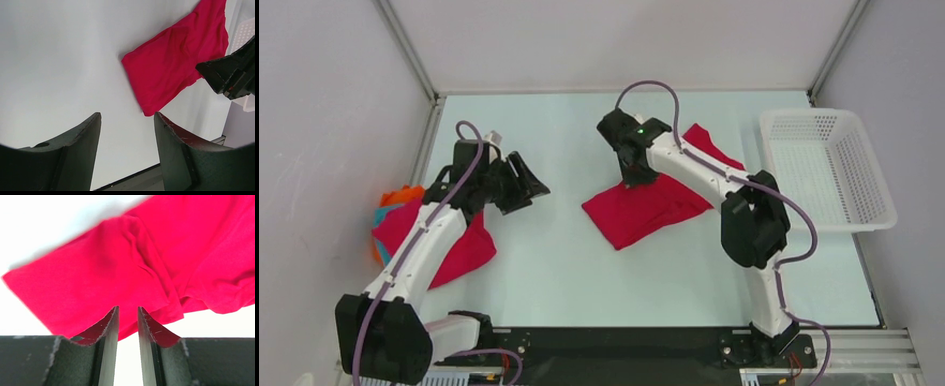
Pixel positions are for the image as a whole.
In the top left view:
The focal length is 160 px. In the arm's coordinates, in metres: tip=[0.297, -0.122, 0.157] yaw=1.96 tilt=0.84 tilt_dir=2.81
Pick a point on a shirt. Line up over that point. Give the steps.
Shirt: at (175, 67)
Where the gripper would land: (75, 87)
Gap right in the image ~ 0.237 m
Gap up in the image ~ 0.019 m
Image right, in the arm's axes = (cos(yaw), sin(yaw)) = (cos(1.96), sin(1.96)) = (-0.379, 0.925)
Image up, in the arm's axes = (-sin(yaw), cos(yaw)) = (-0.925, -0.379)
Move = gap right * image right + gap up * image up = 0.237 * (-0.379, 0.925) + 0.019 * (-0.925, -0.379) = (-0.107, 0.212) m
Goal = tip + move = (0.297, -0.122) + (-0.107, 0.212) = (0.190, 0.090) m
Distance to move = sqrt((-0.107)**2 + 0.212**2) = 0.237 m
Already lined up (within 0.02 m)? 0.237 >= 0.02, so no
